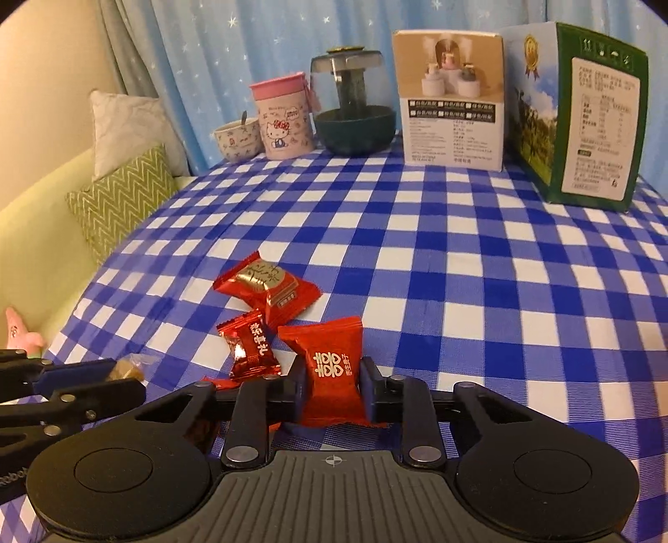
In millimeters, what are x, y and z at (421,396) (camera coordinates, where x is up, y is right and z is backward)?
(-30, 25, -82)

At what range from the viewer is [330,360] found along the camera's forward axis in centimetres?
13.5

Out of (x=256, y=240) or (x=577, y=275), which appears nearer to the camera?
(x=577, y=275)

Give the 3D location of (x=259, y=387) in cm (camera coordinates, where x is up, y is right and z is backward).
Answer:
(-2.9, -2.2, -8.9)

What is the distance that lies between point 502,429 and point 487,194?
11.87 inches

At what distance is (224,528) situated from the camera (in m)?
0.036

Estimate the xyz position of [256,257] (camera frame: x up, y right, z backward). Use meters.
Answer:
(0.026, -0.061, -0.248)

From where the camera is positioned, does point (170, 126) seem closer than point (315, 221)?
No

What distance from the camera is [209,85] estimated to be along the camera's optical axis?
33.13 inches

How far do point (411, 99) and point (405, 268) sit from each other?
0.236m

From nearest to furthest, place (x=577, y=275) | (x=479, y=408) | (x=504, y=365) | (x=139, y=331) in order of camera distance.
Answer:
1. (x=479, y=408)
2. (x=504, y=365)
3. (x=577, y=275)
4. (x=139, y=331)

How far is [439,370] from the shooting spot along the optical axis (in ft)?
0.563

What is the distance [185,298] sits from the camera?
0.258 m

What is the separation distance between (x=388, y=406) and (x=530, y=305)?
157mm

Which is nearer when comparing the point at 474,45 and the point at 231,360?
the point at 231,360

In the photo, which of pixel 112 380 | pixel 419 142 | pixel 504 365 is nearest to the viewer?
pixel 112 380

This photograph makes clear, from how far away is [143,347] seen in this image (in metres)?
0.223

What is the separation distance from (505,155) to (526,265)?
0.249m

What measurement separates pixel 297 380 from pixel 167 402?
0.044 meters

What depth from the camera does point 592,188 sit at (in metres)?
0.240

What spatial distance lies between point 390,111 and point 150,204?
2.906 ft

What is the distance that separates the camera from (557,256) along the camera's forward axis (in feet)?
0.706

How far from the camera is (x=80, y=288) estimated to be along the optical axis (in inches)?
35.97
